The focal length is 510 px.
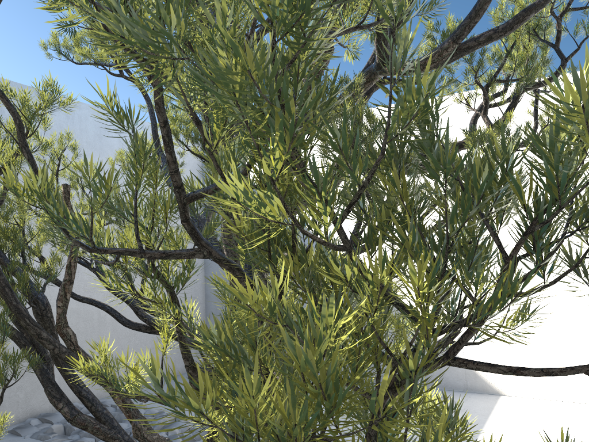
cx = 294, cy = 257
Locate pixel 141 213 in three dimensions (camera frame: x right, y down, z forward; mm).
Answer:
(-191, -56, 637)

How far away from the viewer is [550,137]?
0.26 metres

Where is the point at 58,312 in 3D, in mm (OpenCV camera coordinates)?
(-532, 122, 1147)

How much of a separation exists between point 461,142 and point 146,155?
1470mm

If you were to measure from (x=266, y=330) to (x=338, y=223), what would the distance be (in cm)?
7

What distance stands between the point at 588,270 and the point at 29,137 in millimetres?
4322

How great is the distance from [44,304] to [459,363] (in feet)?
4.24

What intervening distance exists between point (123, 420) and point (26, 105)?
3.37m

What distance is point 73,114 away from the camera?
4.60 metres

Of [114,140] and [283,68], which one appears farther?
[114,140]

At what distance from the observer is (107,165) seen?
4916mm

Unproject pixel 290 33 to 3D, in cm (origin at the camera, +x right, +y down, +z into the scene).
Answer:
(0, -12, 28)

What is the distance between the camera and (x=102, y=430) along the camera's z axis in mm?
1420

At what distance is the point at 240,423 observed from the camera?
25 centimetres

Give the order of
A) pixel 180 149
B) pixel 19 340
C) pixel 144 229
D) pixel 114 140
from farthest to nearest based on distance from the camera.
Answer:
pixel 180 149, pixel 114 140, pixel 19 340, pixel 144 229

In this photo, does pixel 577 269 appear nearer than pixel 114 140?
Yes

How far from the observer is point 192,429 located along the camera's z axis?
3.81m

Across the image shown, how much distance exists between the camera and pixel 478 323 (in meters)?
0.30

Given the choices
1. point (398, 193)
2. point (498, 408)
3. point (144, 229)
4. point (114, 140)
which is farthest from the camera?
point (114, 140)

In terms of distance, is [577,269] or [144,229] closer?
[577,269]

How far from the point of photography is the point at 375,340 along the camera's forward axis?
0.31 m

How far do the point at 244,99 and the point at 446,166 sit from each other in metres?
0.13

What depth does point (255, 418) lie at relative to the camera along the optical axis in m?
0.26
